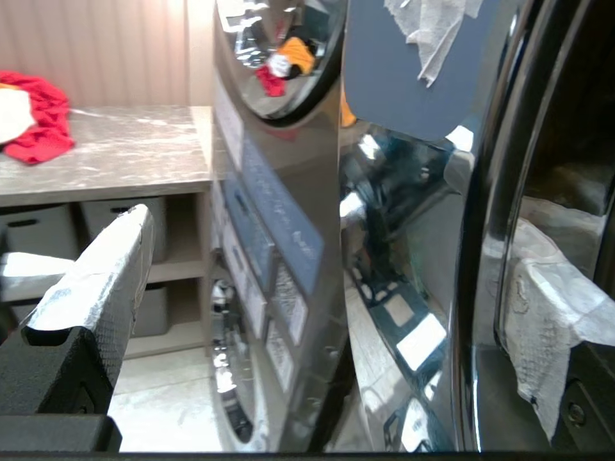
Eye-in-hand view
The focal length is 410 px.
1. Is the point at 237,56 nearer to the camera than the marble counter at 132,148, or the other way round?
The point at 237,56
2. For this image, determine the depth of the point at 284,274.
0.598 m
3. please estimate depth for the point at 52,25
1.231 m
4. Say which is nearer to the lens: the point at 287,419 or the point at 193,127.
The point at 287,419
